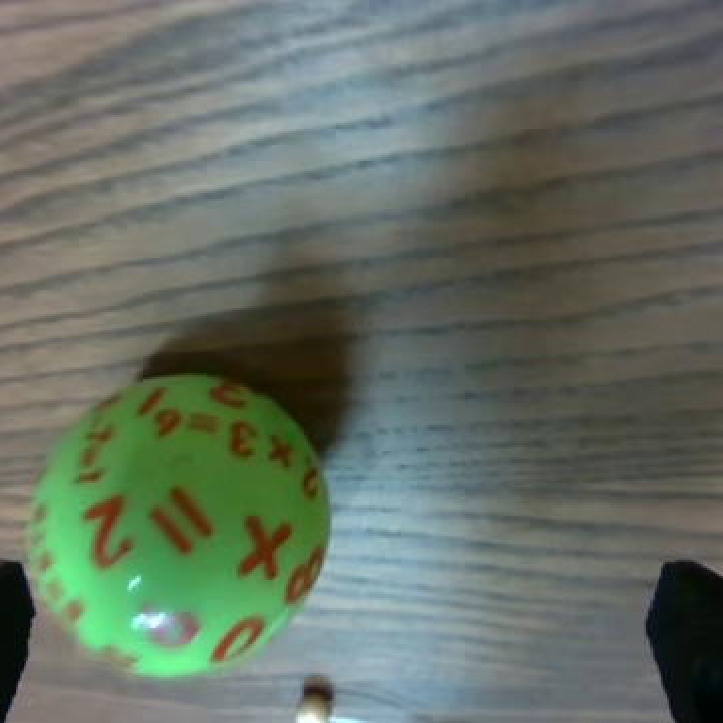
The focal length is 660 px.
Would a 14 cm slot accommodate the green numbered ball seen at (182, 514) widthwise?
Yes.
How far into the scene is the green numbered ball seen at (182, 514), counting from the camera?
119 mm.
